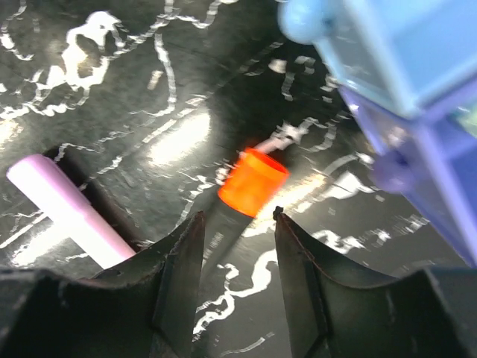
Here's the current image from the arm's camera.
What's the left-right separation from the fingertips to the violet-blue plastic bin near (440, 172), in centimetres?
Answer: Right 6.0 centimetres.
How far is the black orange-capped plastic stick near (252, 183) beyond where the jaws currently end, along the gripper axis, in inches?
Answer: 0.8 inches.
